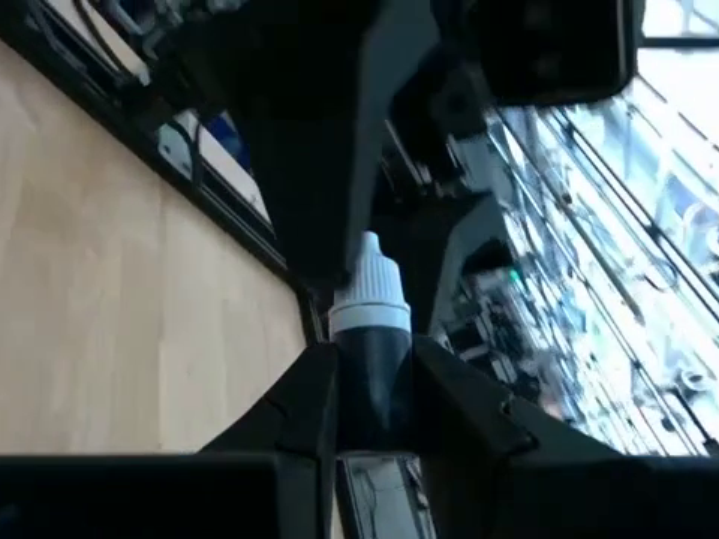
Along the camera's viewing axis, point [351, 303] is 0.096 m out.
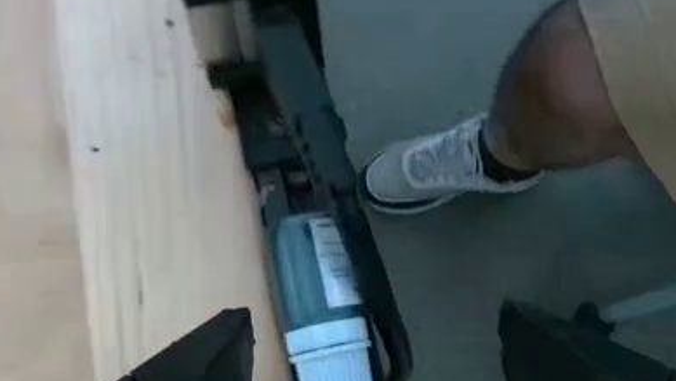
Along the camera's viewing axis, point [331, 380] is 0.112 m out.
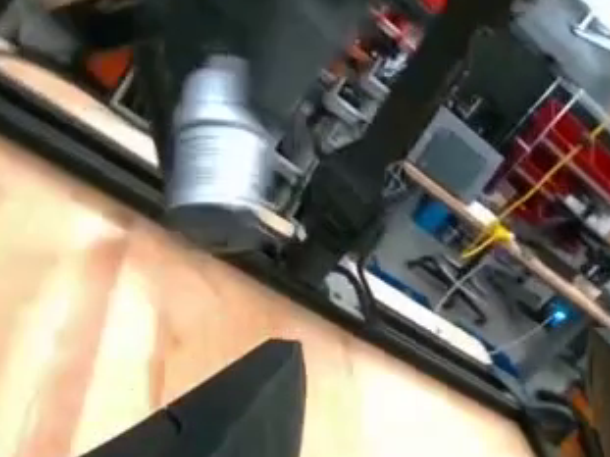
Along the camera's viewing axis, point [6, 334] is 0.390 m out.
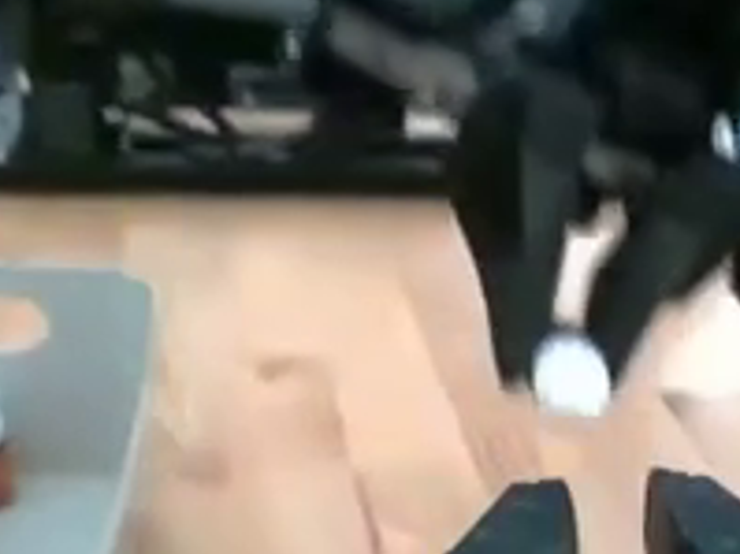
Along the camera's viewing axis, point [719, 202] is 0.319 m out.
